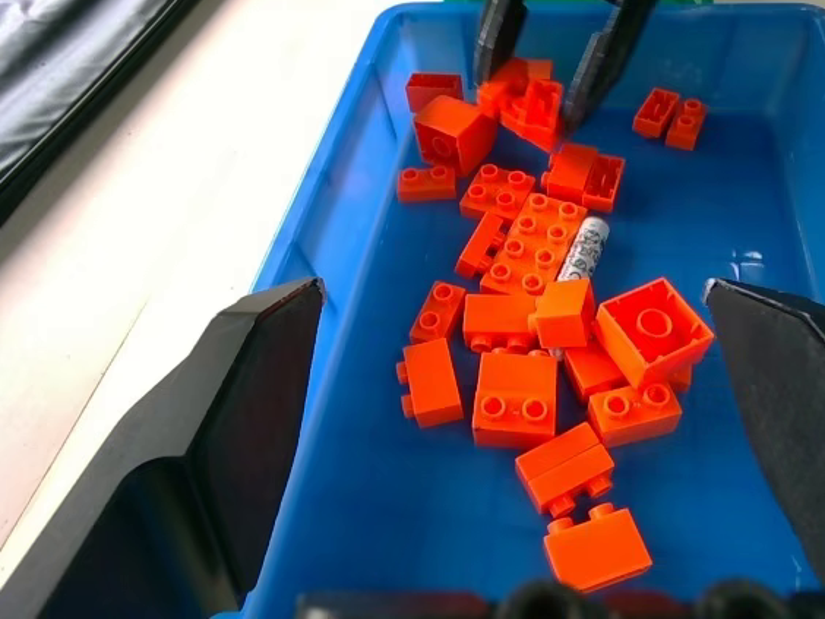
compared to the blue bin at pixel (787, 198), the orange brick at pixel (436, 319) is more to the left in this shot.
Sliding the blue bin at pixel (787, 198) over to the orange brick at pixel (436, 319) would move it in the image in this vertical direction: down.
